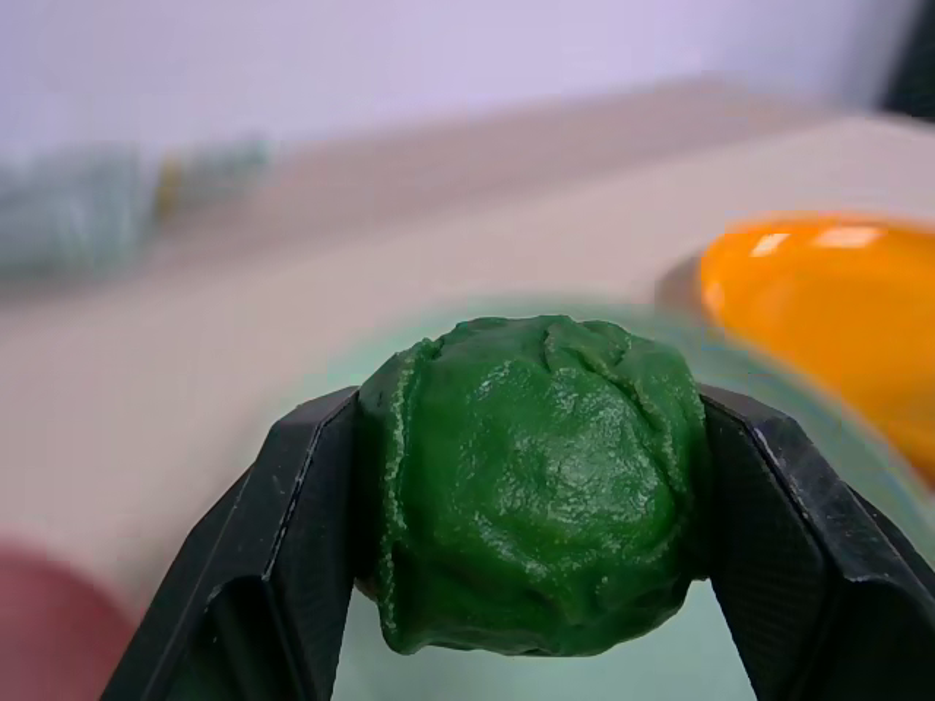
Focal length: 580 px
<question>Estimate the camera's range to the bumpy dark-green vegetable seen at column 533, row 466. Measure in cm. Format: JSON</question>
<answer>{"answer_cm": 7.5}</answer>
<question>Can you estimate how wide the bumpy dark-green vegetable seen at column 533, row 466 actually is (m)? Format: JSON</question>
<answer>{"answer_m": 0.051}</answer>
